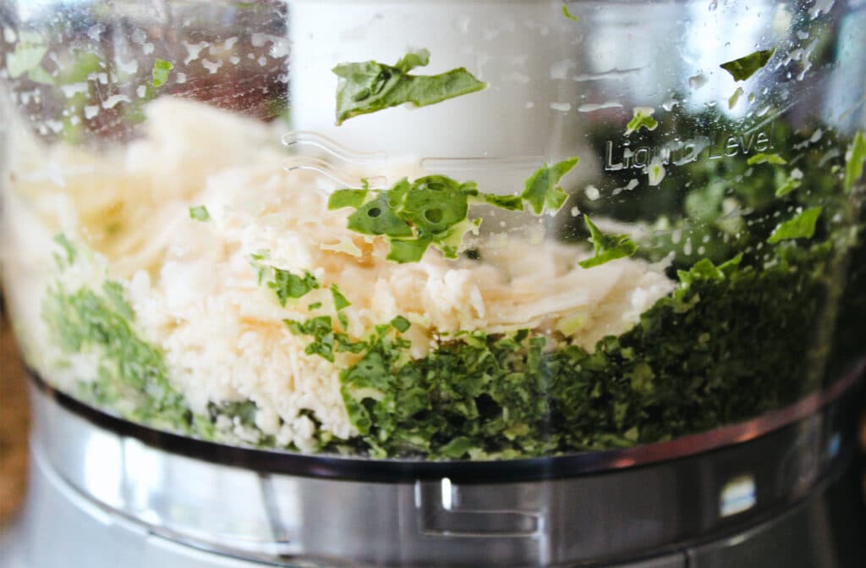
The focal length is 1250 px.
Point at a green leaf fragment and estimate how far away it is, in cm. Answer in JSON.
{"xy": [397, 85], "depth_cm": 26.7}
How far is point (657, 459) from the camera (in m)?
0.305
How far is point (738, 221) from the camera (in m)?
0.290
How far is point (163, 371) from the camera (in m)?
0.302
